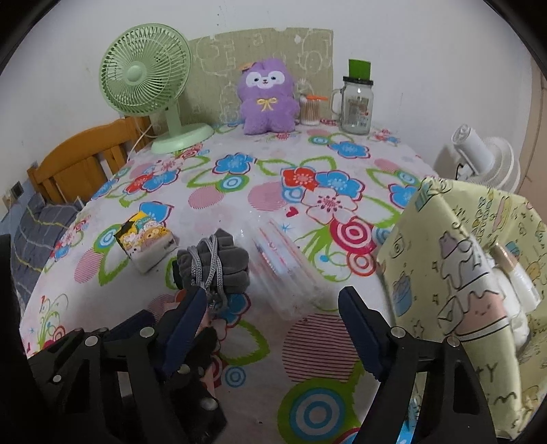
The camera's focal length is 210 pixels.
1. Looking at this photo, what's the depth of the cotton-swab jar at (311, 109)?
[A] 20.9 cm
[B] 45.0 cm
[B] 45.0 cm
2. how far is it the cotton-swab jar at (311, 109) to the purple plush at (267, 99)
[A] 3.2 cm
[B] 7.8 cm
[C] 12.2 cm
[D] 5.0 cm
[C] 12.2 cm
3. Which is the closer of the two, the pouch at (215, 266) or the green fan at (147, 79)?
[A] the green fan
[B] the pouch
[B] the pouch
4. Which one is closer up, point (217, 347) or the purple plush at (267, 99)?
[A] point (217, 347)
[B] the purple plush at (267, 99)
[A] point (217, 347)
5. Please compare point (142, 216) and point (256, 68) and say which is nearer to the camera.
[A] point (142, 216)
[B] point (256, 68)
[A] point (142, 216)
